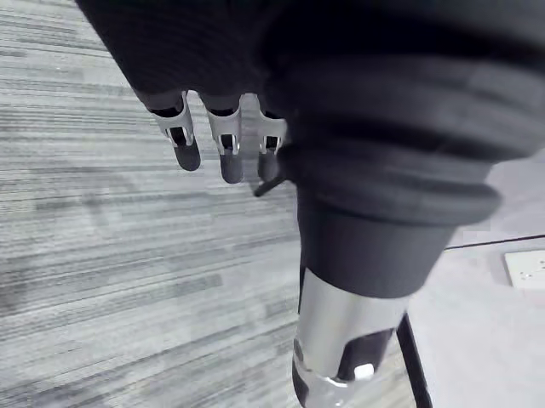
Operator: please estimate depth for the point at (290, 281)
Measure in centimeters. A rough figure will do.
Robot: The point at (290, 281) has a depth from the camera of 70 cm.
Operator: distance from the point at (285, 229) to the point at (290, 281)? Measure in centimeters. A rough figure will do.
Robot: Measured in 3D, the distance from the point at (285, 229) to the point at (290, 281) is 15 cm.
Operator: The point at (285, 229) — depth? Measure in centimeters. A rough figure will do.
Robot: From where the picture was taken, the point at (285, 229) is about 73 cm away.
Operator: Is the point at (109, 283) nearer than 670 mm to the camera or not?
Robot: yes
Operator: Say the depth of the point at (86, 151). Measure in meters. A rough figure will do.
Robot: The distance from the camera to the point at (86, 151) is 0.53 m.
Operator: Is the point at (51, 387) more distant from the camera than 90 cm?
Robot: no
